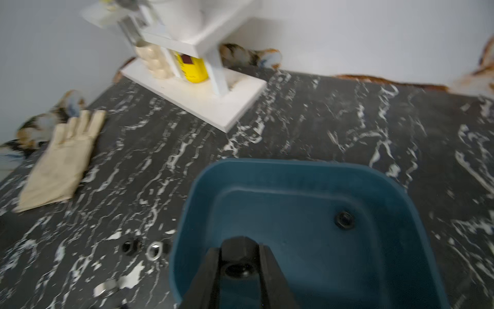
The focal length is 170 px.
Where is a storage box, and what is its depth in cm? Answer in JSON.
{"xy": [294, 174], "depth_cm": 23.4}
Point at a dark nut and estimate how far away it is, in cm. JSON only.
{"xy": [237, 269], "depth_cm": 10.1}
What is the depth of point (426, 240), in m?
0.155
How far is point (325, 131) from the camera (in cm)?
31.4
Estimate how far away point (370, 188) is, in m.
0.208
